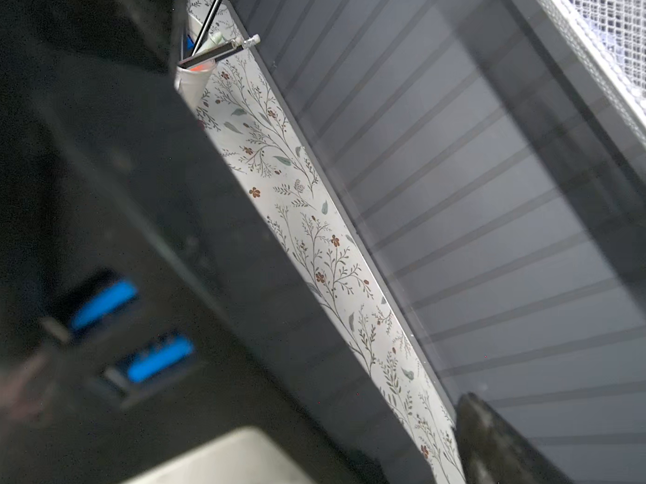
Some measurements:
Work out how far the surface at (273,217) is from the camera's viewpoint. Use centimetres.
~43.7 cm
If I'm looking through this camera, how far away is the surface at (578,21) (centimetres)?
~23.6 cm
the camera and the surface at (387,249) less than 35 cm apart?
No
Can you tell if the surface at (425,173) is more than 20 cm away from the camera?
Yes
Checking: how far is the surface at (192,474) from my camera right now (centimetres)?
~4.1 cm
how about the surface at (241,100), is it farther than 20 cm from the camera
Yes
How far is the surface at (628,279) from me, looking through this camera (centimetres)?
~35.0 cm
